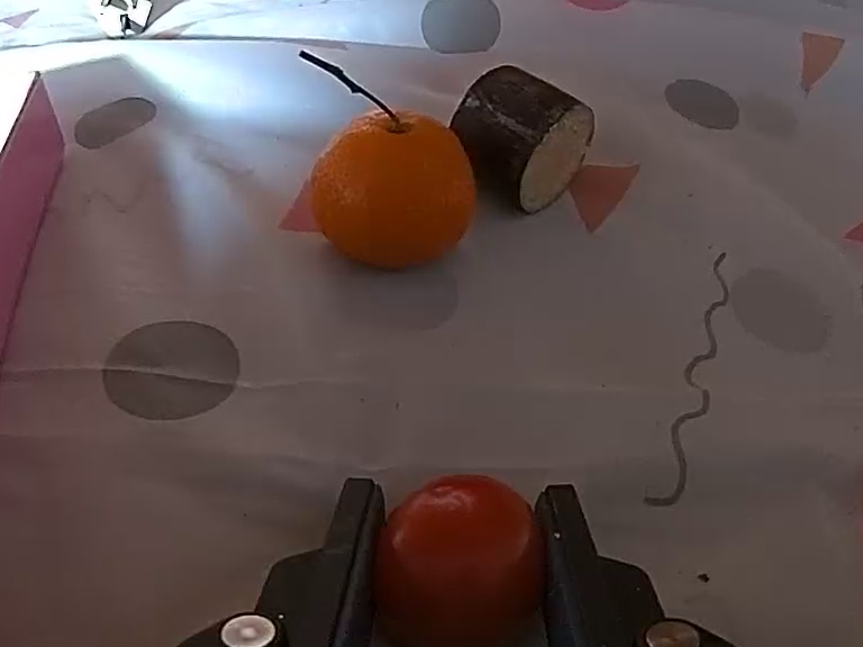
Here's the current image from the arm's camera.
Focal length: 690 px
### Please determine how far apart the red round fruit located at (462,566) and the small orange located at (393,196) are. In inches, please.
3.5 inches

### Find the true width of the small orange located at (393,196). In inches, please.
1.5 inches

